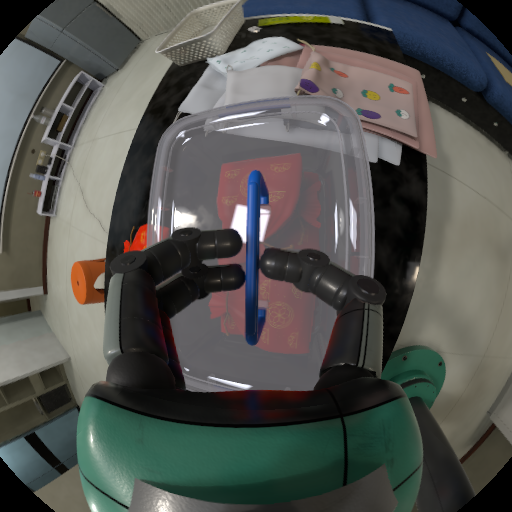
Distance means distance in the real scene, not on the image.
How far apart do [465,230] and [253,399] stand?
1075mm

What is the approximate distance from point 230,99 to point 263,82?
70 millimetres

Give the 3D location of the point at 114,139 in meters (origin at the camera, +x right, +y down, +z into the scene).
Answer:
(-1.063, -0.875, 1.016)

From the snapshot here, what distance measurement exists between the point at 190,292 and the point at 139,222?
394 mm

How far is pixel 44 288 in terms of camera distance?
1.419m

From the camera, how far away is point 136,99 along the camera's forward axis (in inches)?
38.27

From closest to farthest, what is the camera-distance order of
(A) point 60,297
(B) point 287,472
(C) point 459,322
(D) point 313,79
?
(B) point 287,472 → (D) point 313,79 → (C) point 459,322 → (A) point 60,297

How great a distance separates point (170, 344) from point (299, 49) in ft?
1.865

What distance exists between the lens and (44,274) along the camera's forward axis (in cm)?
141.1

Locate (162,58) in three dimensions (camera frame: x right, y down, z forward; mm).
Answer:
(-811, -1713, 929)

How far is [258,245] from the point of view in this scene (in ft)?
0.369

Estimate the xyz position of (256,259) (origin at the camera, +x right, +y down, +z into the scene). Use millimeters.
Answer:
(0, 2, 110)

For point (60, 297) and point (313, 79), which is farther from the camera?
point (60, 297)

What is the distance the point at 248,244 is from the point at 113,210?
1.682ft

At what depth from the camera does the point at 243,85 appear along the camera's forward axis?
0.265 meters

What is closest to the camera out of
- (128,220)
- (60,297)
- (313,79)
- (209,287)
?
(209,287)

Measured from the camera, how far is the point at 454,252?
0.539 metres

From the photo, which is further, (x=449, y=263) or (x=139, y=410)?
(x=449, y=263)

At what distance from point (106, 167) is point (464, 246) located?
216.7 cm

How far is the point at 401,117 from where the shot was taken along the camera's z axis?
22.4 cm

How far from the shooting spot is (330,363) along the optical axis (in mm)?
53

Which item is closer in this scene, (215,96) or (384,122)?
(384,122)

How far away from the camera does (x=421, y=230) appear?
254mm
